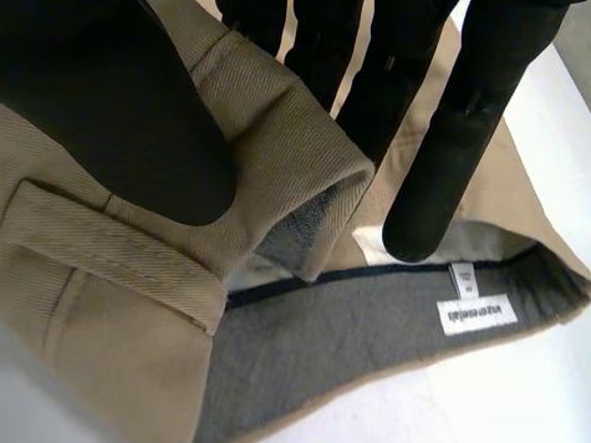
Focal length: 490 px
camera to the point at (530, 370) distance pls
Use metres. 0.288
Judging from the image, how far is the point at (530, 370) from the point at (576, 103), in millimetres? 445
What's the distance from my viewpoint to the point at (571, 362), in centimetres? 32.5
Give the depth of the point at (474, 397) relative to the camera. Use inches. 9.6
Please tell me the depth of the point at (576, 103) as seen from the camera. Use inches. 24.2
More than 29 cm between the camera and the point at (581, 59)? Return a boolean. True
